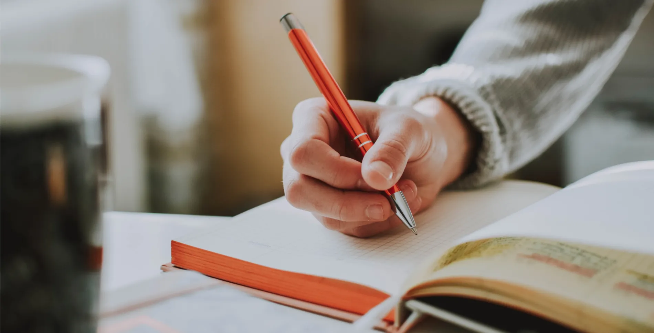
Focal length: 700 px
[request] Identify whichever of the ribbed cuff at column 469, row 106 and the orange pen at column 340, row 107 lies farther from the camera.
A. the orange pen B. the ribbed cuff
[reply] B
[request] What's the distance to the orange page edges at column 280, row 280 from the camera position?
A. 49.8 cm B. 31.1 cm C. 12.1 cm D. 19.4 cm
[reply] B
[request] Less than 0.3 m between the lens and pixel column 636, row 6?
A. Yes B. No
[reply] B
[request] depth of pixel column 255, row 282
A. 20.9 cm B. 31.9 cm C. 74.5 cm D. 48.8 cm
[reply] B
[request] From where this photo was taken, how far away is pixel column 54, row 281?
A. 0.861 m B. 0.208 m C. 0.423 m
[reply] B
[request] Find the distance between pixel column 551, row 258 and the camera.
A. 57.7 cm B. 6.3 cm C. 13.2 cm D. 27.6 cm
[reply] D
